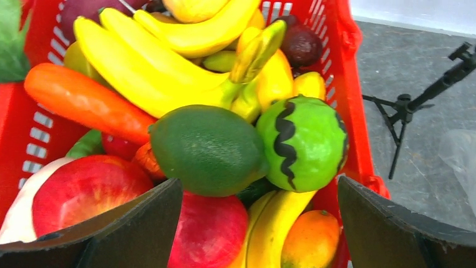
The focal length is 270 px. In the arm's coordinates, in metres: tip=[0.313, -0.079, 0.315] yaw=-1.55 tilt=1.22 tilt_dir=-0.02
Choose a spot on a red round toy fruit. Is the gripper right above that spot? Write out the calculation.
Red round toy fruit: pixel (211, 230)
Going straight down, the gripper lands at: (247, 209)
Error right in the picture ≈ -0.030 m
Error up in the picture ≈ -0.021 m
Picture right, in the arm's axes = (cos(yaw), sin(yaw)) = (cos(-1.55), sin(-1.55)) = (0.021, -1.000)
Picture up, in the arm's axes = (-sin(yaw), cos(yaw)) = (1.000, 0.021)
Move = error right × picture right + error up × picture up = -0.030 × (0.021, -1.000) + (-0.021) × (1.000, 0.021) = (-0.022, 0.030) m
Target = tip + move = (0.313, -0.079) + (-0.022, 0.030) = (0.291, -0.049) m
Length of the move = √((-0.022)² + 0.030²) = 0.037 m
Lined up (within 0.02 m)? 0.037 ≥ 0.02, so no
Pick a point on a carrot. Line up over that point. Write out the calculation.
Carrot: pixel (70, 94)
Going straight down, the gripper lands at: (247, 209)
Error right in the picture ≈ -0.153 m
Error up in the picture ≈ 0.089 m
Picture right, in the arm's axes = (cos(yaw), sin(yaw)) = (cos(-1.55), sin(-1.55)) = (0.021, -1.000)
Picture up, in the arm's axes = (-sin(yaw), cos(yaw)) = (1.000, 0.021)
Move = error right × picture right + error up × picture up = -0.153 × (0.021, -1.000) + 0.089 × (1.000, 0.021) = (0.086, 0.155) m
Target = tip + move = (0.313, -0.079) + (0.086, 0.155) = (0.399, 0.076) m
Length of the move = √(0.086² + 0.155²) = 0.177 m
Already lined up (within 0.02 m)? 0.177 ≥ 0.02, so no
